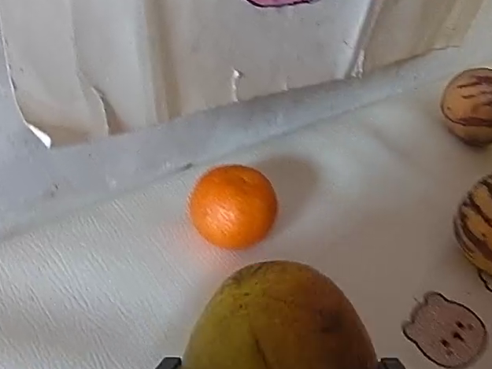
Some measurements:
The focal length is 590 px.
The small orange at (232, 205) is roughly 33 mm across.
